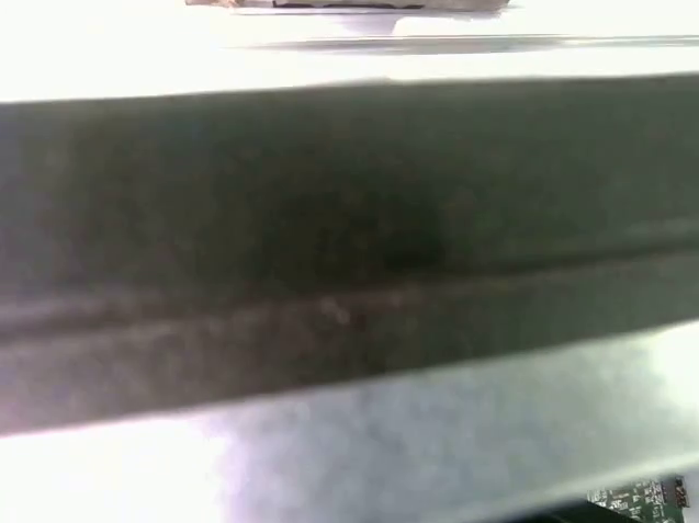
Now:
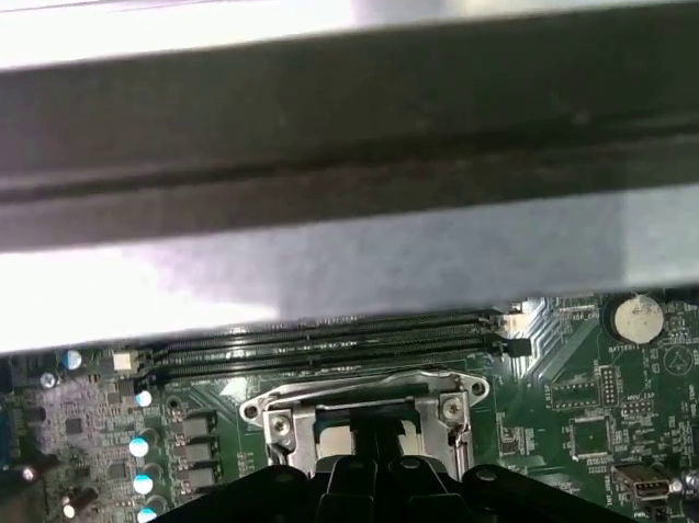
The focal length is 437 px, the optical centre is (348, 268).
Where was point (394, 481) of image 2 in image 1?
out of view
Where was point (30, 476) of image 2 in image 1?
out of view
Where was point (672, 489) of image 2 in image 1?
out of view
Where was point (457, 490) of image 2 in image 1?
out of view
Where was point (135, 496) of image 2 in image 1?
out of view
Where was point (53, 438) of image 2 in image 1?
out of view
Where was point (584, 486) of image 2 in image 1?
out of view
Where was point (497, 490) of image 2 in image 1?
out of view
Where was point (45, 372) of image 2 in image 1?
out of view
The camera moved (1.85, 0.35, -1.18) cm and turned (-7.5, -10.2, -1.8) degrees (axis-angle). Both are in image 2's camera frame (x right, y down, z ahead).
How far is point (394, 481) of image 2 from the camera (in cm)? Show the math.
Same point in image 1: out of view, so can't triangulate
Depth ~ 10.6 cm
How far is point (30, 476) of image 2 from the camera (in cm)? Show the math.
Same point in image 1: out of view, so can't triangulate
Depth ~ 17.1 cm
